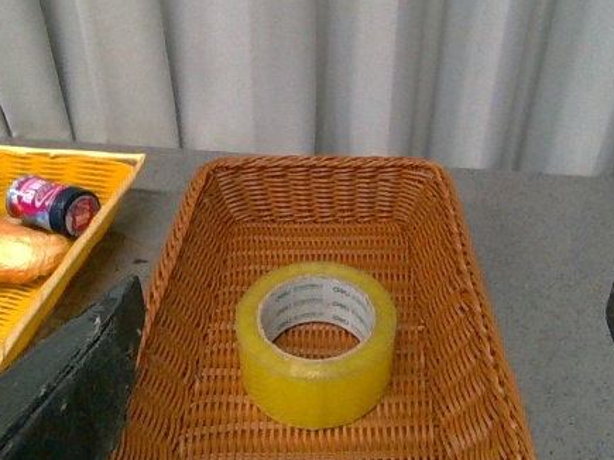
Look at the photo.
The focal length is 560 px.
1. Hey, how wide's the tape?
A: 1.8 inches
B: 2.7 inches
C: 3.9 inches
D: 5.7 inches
C
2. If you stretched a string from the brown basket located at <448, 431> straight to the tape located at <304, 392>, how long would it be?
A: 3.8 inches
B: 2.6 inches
A
